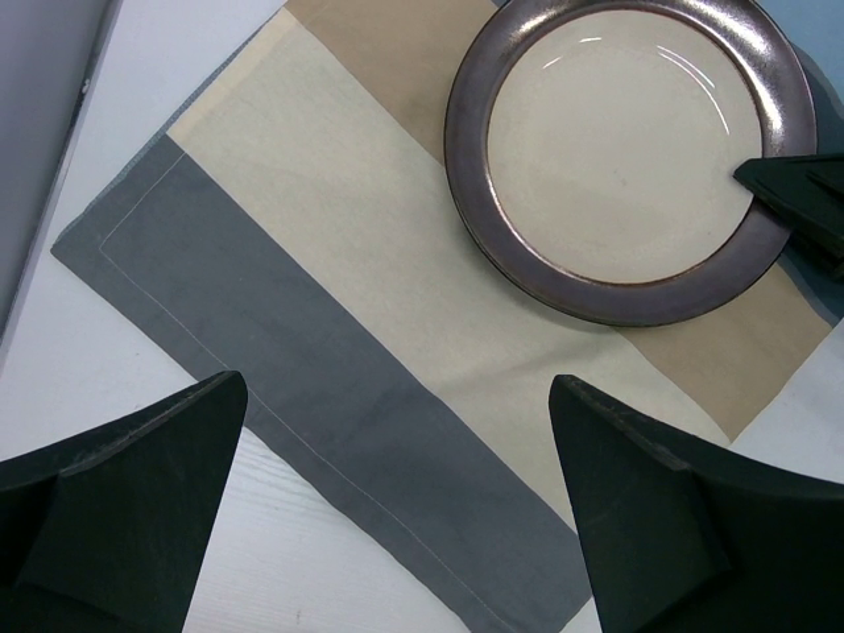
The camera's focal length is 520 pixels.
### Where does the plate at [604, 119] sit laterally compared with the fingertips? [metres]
0.122 m to the right

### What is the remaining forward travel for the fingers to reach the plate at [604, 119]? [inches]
8.8 in

